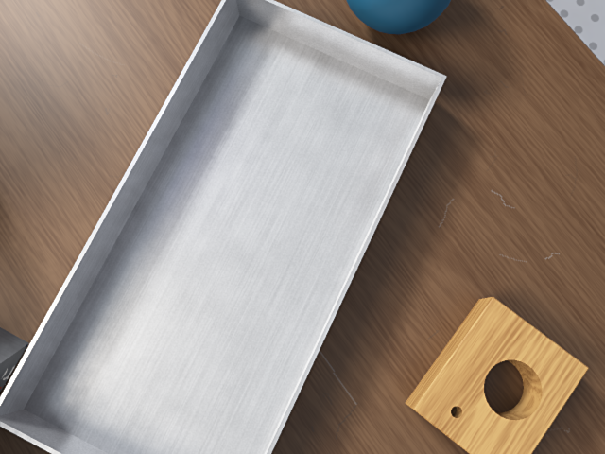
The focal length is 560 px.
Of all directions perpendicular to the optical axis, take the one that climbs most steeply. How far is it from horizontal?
10 degrees

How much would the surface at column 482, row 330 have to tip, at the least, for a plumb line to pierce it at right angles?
0 degrees

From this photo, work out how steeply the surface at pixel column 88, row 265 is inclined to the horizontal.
90 degrees

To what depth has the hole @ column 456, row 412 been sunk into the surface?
0.4 inches

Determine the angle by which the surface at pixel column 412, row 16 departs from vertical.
13 degrees

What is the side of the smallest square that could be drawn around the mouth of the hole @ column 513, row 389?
1.0 inches

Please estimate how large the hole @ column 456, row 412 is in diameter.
0.2 inches

